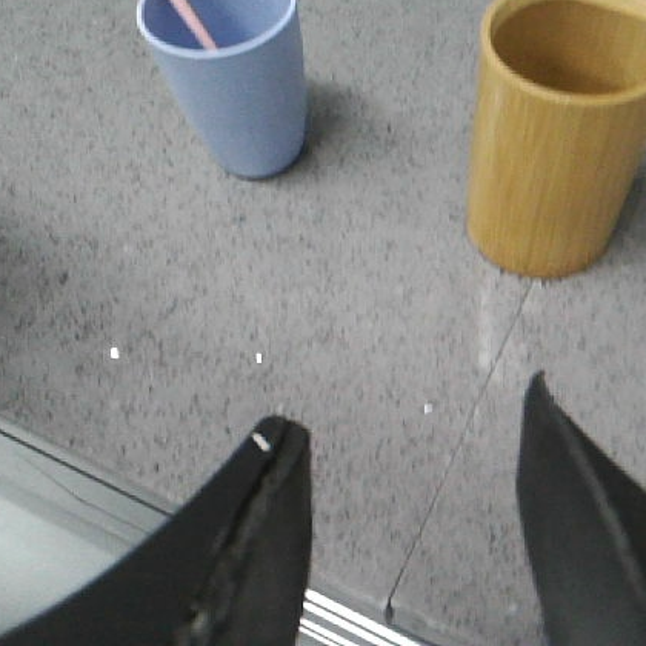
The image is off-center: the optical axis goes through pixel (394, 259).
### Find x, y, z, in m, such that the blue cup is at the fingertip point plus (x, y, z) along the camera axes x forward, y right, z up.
(0.258, -0.079, 0.114)

